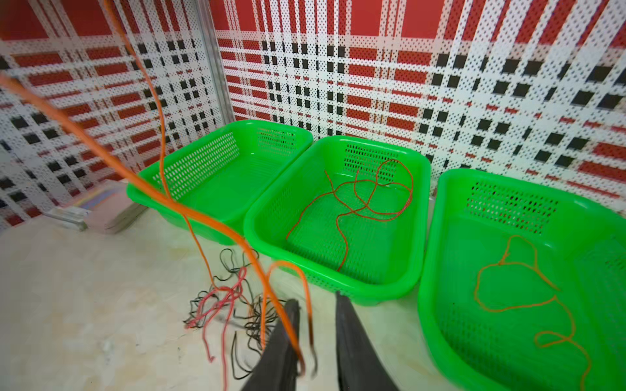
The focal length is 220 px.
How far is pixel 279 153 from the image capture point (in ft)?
2.151

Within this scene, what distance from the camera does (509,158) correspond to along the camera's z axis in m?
0.452

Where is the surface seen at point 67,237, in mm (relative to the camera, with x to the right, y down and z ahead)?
(-506, 88, 444)

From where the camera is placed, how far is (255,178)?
589mm

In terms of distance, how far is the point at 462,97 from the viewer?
1.462ft

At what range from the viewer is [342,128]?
0.646 meters

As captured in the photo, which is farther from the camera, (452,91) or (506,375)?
(452,91)

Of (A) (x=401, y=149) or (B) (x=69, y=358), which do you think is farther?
(A) (x=401, y=149)

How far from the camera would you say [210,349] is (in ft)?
0.967

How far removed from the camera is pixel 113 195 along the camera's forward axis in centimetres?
51.7

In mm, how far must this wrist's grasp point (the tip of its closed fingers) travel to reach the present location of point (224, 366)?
272

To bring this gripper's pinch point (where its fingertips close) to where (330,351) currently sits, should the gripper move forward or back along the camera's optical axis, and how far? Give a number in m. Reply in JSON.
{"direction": "forward", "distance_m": 0.198}

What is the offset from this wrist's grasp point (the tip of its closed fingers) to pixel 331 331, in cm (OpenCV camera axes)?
(2.1, 13.5, 21.6)

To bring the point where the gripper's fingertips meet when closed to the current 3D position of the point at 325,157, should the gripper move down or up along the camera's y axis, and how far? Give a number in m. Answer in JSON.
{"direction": "up", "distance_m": 0.132}

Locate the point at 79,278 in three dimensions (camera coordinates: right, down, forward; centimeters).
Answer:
(-40.9, 13.9, 37.5)

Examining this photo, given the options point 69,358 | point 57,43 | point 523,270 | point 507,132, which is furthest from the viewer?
point 57,43

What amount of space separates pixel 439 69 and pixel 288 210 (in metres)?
0.404

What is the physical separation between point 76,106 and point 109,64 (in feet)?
0.415

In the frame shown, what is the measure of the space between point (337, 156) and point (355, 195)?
11.7cm

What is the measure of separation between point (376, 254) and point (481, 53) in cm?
38.9

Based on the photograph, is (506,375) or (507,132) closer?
(506,375)

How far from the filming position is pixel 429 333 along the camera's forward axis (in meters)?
0.221

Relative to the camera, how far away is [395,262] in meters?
0.368

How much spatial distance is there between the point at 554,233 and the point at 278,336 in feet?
1.830

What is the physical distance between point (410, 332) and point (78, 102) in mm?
842

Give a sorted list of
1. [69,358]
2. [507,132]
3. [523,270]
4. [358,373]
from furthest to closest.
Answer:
[507,132], [523,270], [69,358], [358,373]

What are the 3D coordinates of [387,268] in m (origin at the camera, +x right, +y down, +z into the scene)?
(0.120, 0.125, 0.377)
